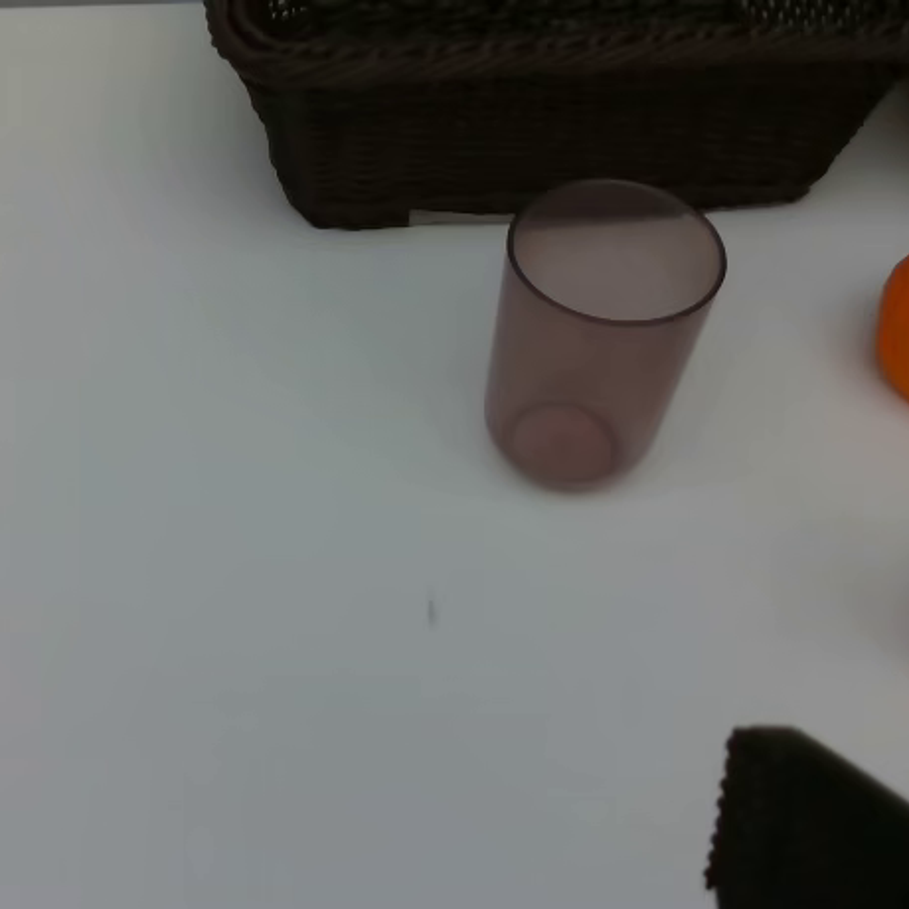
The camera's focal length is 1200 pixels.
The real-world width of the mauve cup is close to 6.4 centimetres.
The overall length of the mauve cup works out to 11.1 centimetres.
